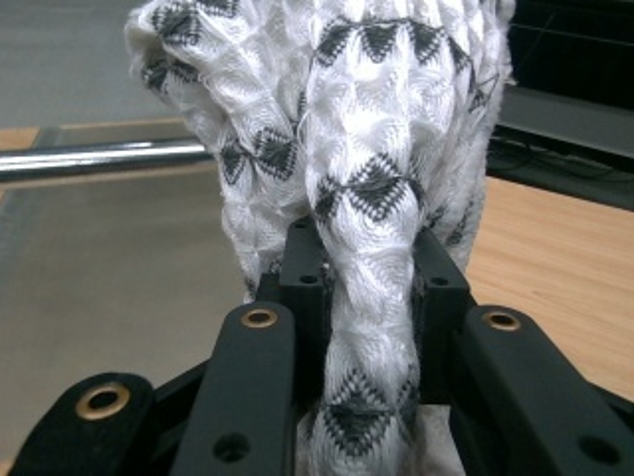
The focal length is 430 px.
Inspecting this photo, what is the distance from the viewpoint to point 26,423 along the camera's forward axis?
246 millimetres

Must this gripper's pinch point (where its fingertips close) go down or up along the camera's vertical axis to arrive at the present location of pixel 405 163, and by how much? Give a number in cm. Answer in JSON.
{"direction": "up", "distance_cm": 2.1}

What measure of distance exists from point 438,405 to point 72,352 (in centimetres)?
27.8

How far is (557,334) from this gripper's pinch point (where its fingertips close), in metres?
0.267

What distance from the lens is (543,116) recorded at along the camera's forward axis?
1484mm

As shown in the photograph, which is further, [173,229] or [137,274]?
[173,229]

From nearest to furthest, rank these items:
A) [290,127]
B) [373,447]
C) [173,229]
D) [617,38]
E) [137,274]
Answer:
[373,447], [290,127], [137,274], [173,229], [617,38]

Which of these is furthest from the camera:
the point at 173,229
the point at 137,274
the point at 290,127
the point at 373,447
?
the point at 173,229

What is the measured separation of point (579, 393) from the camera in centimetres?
5.6

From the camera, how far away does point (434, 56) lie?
0.271 ft

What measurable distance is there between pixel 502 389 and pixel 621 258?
40.6cm

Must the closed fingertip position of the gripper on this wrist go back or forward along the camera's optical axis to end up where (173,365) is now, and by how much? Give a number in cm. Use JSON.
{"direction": "forward", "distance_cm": 16.6}

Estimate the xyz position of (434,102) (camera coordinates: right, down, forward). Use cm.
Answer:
(2.3, -2.6, 8.2)

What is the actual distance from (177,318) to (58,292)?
9.7cm

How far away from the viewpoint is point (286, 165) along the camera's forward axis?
0.316 feet

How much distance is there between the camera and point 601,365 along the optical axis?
0.292 m

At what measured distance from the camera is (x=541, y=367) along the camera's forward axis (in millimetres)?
61

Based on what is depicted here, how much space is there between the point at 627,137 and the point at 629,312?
4.499ft

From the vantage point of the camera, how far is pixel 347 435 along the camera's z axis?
7.1cm

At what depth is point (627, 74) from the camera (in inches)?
53.12

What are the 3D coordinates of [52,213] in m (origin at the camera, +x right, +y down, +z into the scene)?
(-0.246, -0.023, 0.400)

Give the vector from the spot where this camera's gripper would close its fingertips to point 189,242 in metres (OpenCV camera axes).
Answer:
(-0.120, -0.002, 0.262)

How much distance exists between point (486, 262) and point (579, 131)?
1375mm

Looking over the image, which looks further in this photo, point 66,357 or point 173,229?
point 173,229

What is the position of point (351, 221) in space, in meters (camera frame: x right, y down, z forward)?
(0.006, -0.003, 0.080)

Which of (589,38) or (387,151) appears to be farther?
(589,38)

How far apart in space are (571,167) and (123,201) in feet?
5.501
